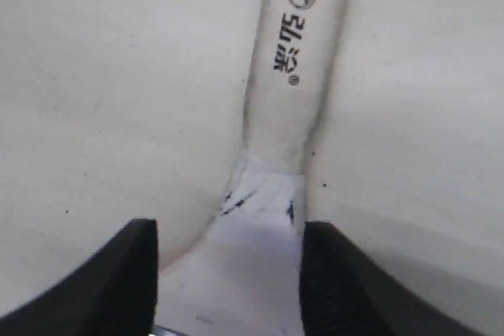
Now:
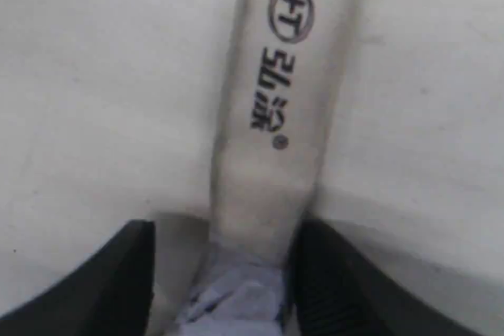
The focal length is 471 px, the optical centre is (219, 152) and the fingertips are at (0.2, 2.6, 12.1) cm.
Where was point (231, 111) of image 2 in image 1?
[259, 58]
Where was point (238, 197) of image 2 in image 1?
[263, 120]
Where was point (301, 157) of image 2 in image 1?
[308, 90]
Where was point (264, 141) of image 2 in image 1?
[282, 79]
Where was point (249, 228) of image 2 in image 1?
[269, 144]
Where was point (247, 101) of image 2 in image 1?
[271, 50]
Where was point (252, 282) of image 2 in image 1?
[270, 184]
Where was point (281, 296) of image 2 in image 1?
[291, 195]
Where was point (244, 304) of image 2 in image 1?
[264, 201]
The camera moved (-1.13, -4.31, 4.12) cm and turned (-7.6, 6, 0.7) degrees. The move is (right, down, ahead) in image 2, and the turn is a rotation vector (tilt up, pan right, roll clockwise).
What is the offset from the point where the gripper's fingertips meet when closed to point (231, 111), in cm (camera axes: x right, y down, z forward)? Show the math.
Match in image 1: (259, 58)
Lens distortion: small
Corrected for the turn = (259, 58) rotated by (7.6, -6, -0.7) degrees = (208, -9)
Parallax in y = -9 - 111 = -120 px
Pixels from centre = -9 - 152 = -161 px
Depth = (focal length × move down - pixels from centre × move ahead) / parallax = (471 × (-4.31) - (-161) × 4.12) / (-120) = (-2030.01 - (-663.32)) / (-120) = -1366.69 / (-120) = 11.4 cm
Right of the camera = (x - centre x) × depth / focal length = (231 - 219) × 11.4 / 471 = 0.3 cm
Down from the camera = (y - centre y) × depth / focal length = (111 - 152) × 11.4 / 471 = -1.0 cm
From the fingertips = (right, down, depth) - fingertips = (0.3, -1.0, 11.4) - (0.2, 2.6, 12.1) = (0.1, -3.6, -0.7) cm
Between the fingers? no
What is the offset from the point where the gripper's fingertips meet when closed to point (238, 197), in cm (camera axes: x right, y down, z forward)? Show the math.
Match in image 1: (263, 120)
Lens distortion: small
Corrected for the turn = (263, 120) rotated by (7.6, -6, -0.7) degrees = (213, 56)
Parallax in y = 56 - 197 = -141 px
Pixels from centre = 56 - 152 = -96 px
Depth = (focal length × move down - pixels from centre × move ahead) / parallax = (471 × (-4.31) - (-96) × 4.12) / (-141) = (-2030.01 - (-395.52)) / (-141) = -1634.49 / (-141) = 11.6 cm
Right of the camera = (x - centre x) × depth / focal length = (238 - 219) × 11.6 / 471 = 0.5 cm
Down from the camera = (y - centre y) × depth / focal length = (197 - 152) × 11.6 / 471 = 1.1 cm
From the fingertips = (right, down, depth) - fingertips = (0.5, 1.1, 11.6) - (0.2, 2.6, 12.1) = (0.3, -1.5, -0.5) cm
Between the fingers? maybe
